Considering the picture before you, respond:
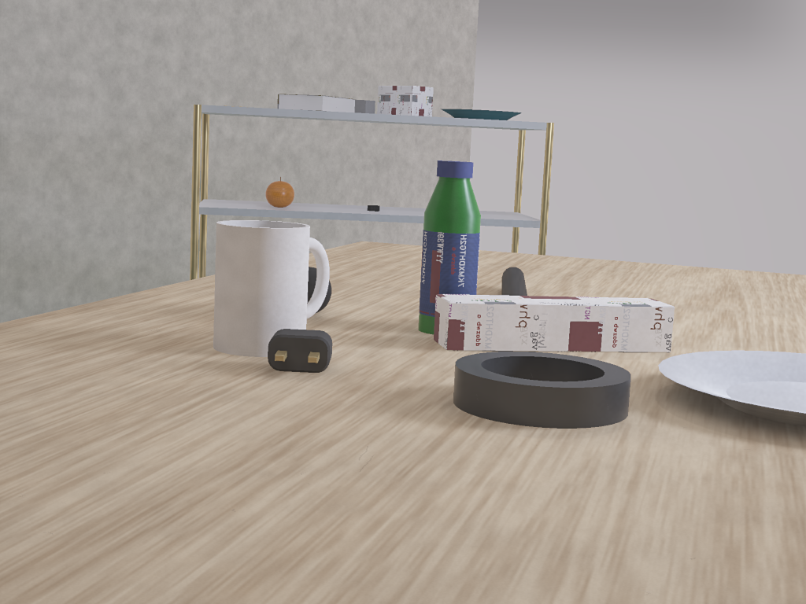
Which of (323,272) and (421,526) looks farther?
(323,272)

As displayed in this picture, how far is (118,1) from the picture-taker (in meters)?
4.472

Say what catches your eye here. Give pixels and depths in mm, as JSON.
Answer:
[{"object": "mug", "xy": [264, 283], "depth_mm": 804}, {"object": "charger", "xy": [300, 351], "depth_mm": 763}]

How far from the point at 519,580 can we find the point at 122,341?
1.635ft

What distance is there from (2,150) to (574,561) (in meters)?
4.081

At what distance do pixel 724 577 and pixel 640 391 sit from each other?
13.06 inches

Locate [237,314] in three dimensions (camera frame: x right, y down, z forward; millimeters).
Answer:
(-119, 9, 809)

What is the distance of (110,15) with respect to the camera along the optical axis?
4.452m

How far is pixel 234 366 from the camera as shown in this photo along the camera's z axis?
0.776 m

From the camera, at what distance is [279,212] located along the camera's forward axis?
8.481ft

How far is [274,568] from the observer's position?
0.420m

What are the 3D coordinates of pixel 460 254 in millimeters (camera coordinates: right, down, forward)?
(47, -39, 928)

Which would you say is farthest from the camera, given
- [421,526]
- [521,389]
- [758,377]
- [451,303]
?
[451,303]

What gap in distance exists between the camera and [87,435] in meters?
0.586

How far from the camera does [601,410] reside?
656 millimetres

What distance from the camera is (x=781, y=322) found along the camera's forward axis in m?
1.109

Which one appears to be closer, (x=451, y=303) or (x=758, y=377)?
(x=758, y=377)

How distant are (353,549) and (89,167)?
424.9 centimetres
